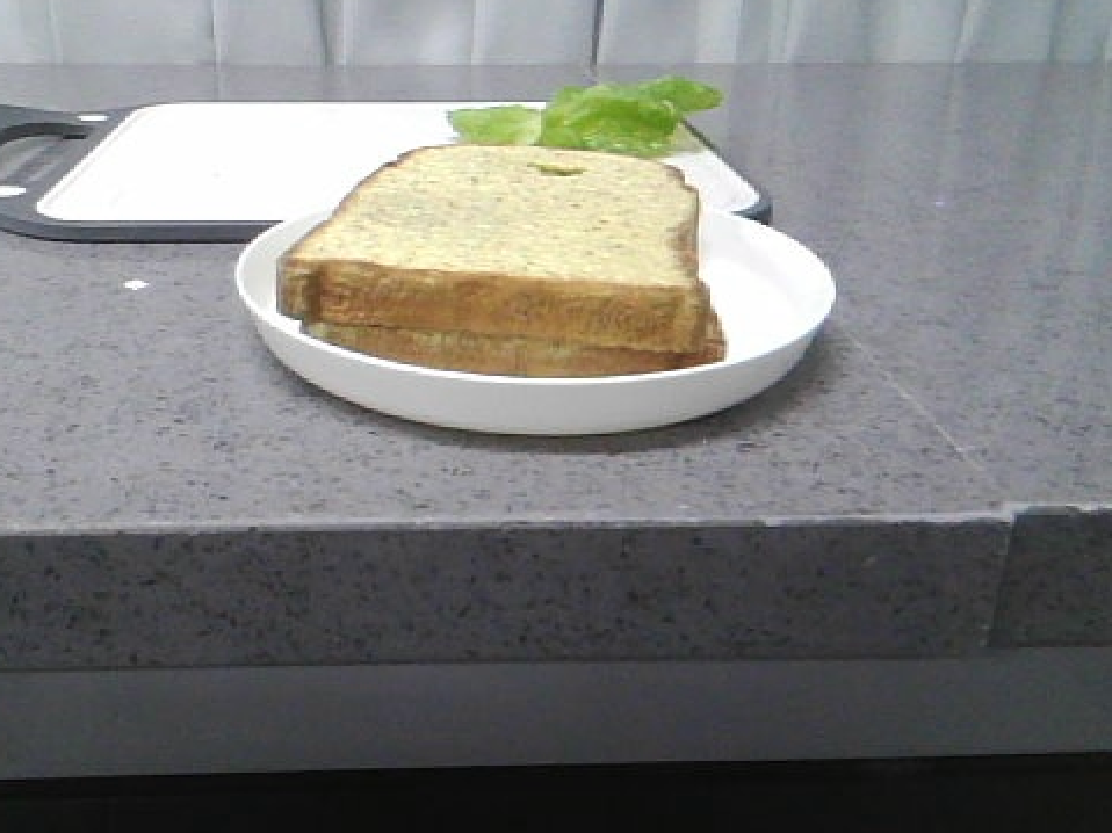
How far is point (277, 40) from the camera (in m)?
0.836
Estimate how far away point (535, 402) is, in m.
0.281
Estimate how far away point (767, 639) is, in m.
0.276
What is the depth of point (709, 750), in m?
0.315
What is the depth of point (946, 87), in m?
0.867
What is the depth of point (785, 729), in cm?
31.3
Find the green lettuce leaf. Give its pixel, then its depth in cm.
(634, 112), 54.2 cm
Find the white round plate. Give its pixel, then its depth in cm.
(762, 284), 38.3 cm
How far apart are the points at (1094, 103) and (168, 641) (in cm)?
87.8
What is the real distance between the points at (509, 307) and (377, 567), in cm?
7.9
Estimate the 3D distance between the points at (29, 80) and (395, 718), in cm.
68.8
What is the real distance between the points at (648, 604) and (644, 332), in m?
0.069
